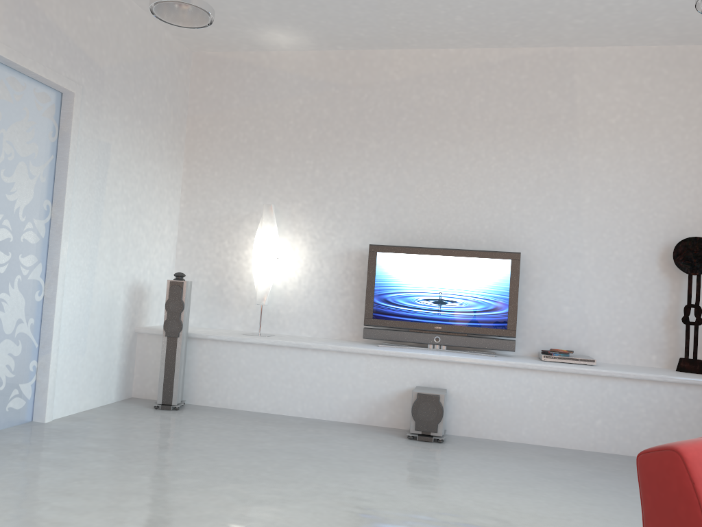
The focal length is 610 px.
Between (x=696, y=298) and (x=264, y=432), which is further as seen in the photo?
(x=696, y=298)

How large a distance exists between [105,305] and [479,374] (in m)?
3.19

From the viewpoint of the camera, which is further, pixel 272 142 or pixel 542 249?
pixel 272 142

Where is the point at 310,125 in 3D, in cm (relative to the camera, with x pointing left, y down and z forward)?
(41, -138, 606)

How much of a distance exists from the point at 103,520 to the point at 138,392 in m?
2.95

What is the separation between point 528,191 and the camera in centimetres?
559

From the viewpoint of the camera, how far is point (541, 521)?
3.19 m

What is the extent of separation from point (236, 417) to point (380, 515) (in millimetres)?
2291

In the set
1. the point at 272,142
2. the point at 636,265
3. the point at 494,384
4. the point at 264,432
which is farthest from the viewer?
the point at 272,142

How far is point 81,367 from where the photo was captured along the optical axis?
490cm

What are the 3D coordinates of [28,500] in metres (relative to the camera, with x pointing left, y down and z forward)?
(1.58, 1.16, 2.98)

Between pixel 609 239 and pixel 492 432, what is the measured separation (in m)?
2.02

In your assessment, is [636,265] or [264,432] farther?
[636,265]

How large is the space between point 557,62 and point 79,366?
16.2 feet

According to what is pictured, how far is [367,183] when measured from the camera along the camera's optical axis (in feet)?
19.4

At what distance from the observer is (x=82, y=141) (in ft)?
15.5

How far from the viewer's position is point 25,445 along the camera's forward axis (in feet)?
12.7

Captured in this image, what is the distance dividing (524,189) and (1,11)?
169 inches

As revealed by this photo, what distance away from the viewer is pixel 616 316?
5.38 meters

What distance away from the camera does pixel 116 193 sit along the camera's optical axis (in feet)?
17.1

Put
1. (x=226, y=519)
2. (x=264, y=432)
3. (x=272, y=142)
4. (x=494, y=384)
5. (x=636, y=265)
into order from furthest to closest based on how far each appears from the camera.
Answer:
1. (x=272, y=142)
2. (x=636, y=265)
3. (x=494, y=384)
4. (x=264, y=432)
5. (x=226, y=519)

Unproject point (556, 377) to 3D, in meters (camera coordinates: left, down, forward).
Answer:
(-1.65, 0.91, 4.88)

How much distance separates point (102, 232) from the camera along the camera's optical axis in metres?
5.05
